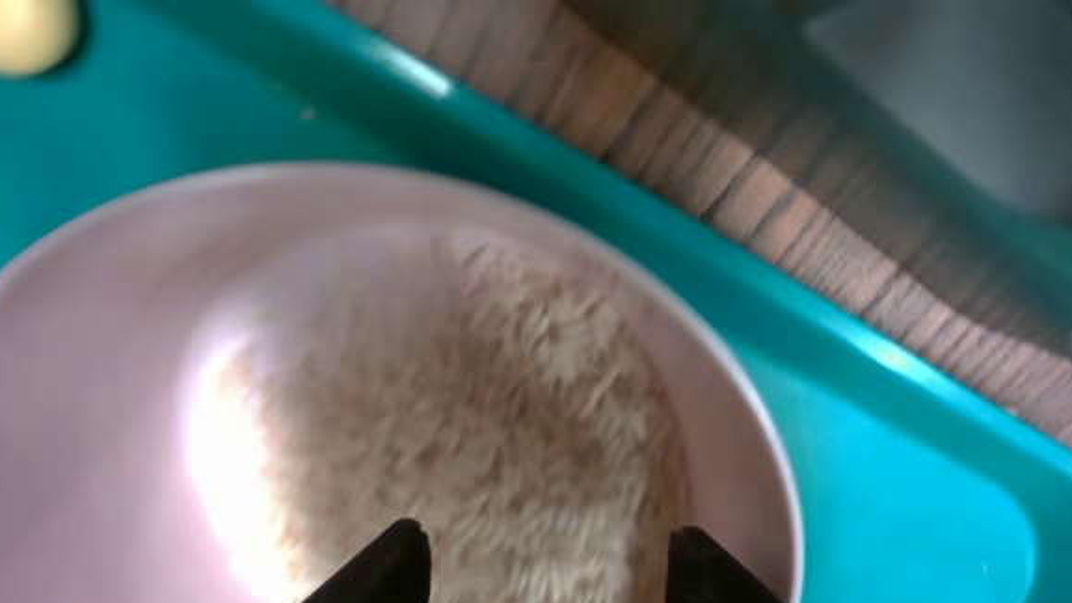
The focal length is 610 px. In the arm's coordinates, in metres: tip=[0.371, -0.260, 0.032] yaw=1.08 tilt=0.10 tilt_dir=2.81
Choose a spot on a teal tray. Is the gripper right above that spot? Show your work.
Teal tray: pixel (978, 531)
Where the gripper would land: (546, 488)
Error right in the picture ≈ 0.101 m
Error up in the picture ≈ -0.025 m
Picture right, in the arm's axes = (cos(yaw), sin(yaw)) = (cos(1.08), sin(1.08)) = (0.471, 0.882)
Picture up, in the arm's axes = (-sin(yaw), cos(yaw)) = (-0.882, 0.471)
Move = error right · picture right + error up · picture up = 0.101 · (0.471, 0.882) + (-0.025) · (-0.882, 0.471) = (0.070, 0.077) m
New position = tip + move = (0.371, -0.260) + (0.070, 0.077) = (0.441, -0.183) m
Length of the move = √(0.070² + 0.077²) = 0.104 m
Lined up (within 0.02 m)? 0.104 ≥ 0.02, so no
